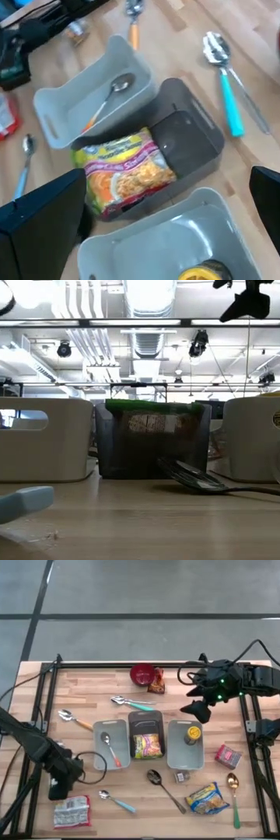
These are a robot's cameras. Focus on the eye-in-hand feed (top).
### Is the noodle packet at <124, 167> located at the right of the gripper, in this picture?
No.

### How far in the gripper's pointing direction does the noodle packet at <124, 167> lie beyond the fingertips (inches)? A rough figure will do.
9 inches.

